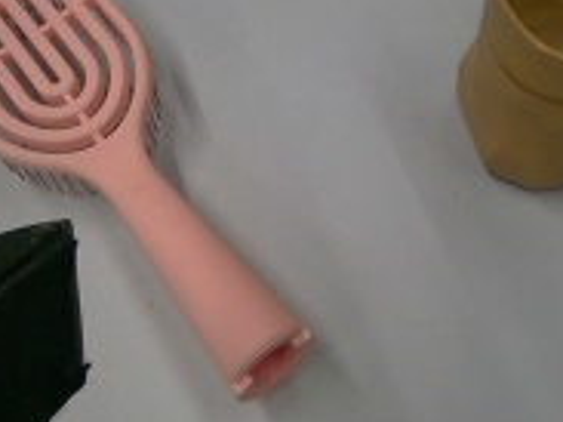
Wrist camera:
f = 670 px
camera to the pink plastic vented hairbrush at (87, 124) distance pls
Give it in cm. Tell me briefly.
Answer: Close to 25.2 centimeters.
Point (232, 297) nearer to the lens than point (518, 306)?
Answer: yes
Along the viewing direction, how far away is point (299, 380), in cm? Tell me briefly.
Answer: Looks like 23.3 centimeters.
